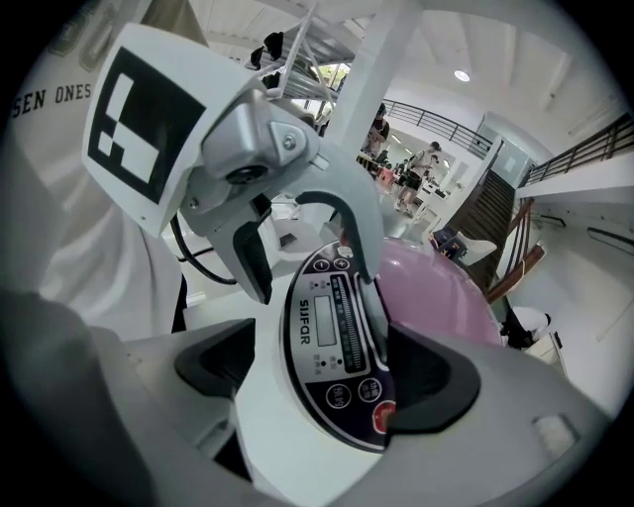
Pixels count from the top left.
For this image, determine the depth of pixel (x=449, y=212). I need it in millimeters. 1978 mm
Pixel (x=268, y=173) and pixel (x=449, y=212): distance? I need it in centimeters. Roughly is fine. 292 cm
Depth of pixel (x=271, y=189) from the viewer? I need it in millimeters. 97 mm
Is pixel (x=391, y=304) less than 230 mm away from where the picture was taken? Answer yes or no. yes
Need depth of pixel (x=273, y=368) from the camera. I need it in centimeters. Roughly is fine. 21 cm
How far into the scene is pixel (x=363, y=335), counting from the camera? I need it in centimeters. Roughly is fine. 10 cm
